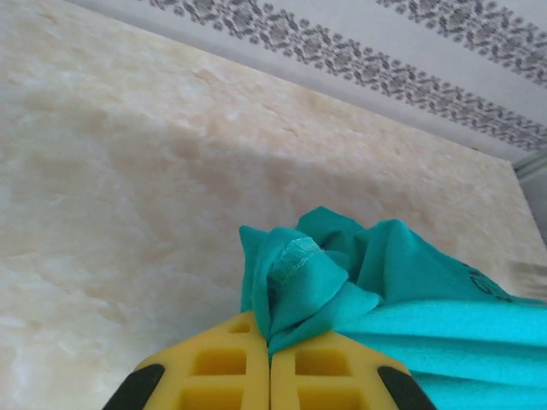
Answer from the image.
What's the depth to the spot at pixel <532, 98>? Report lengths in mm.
approximately 642 mm
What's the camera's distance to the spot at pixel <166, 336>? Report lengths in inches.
approximately 13.1 in
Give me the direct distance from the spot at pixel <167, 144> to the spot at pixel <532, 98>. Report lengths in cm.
approximately 68.6 cm
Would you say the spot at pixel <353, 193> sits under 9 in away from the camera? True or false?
false
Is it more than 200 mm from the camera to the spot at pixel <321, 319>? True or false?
false
